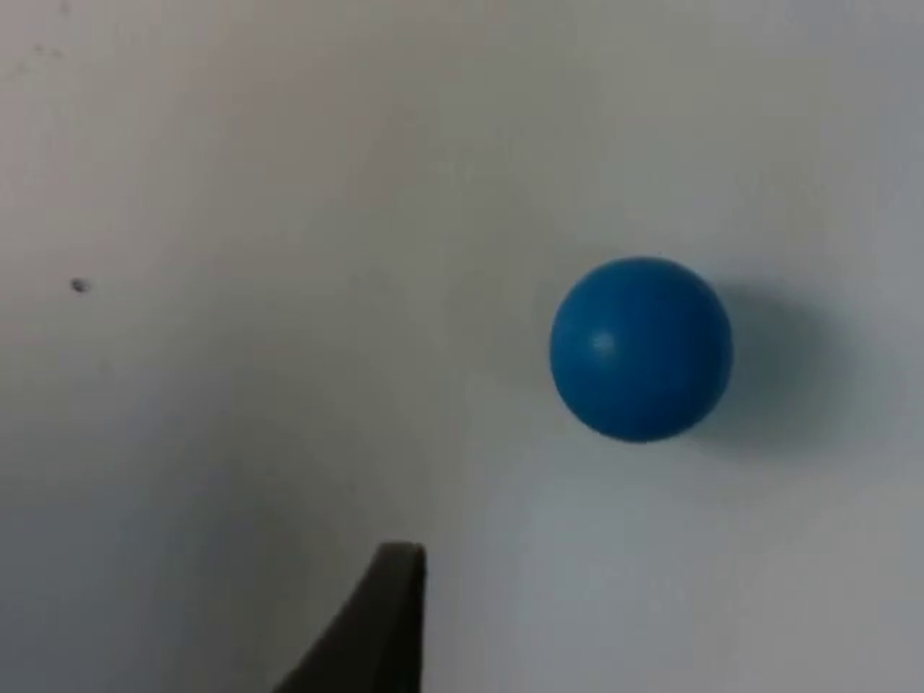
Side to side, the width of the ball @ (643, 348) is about four centimetres.
